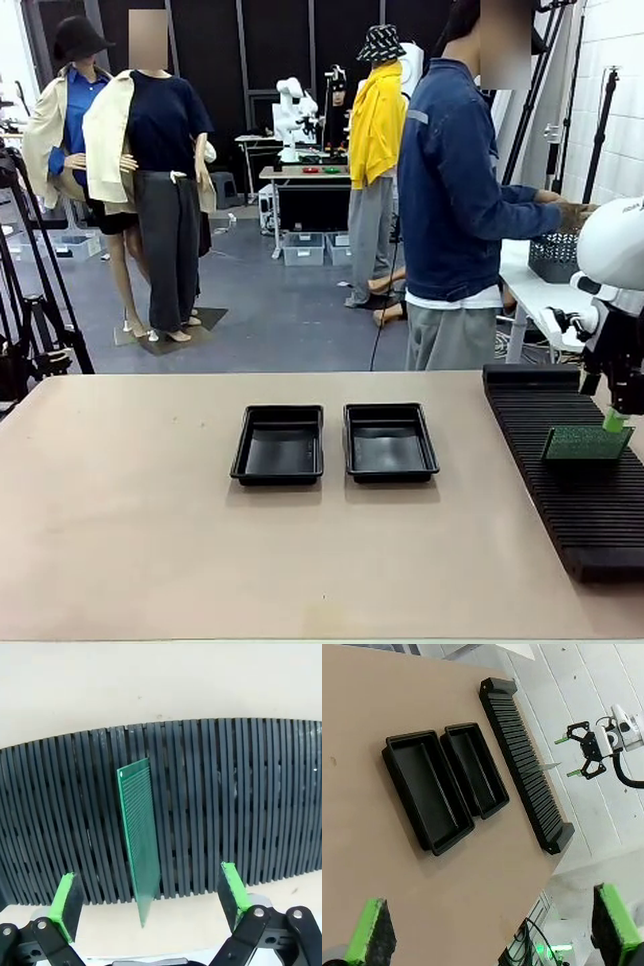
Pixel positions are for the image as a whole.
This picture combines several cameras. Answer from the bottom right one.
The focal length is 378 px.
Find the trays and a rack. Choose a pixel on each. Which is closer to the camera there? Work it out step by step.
Trays: pixel (426, 793), depth ≈ 61.8 cm
Rack: pixel (524, 764), depth ≈ 99.1 cm
Comparison: 61.8 < 99.1
Closer to the camera: trays
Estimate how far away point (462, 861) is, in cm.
63.9
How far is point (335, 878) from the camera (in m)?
0.405
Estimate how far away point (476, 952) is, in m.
0.578
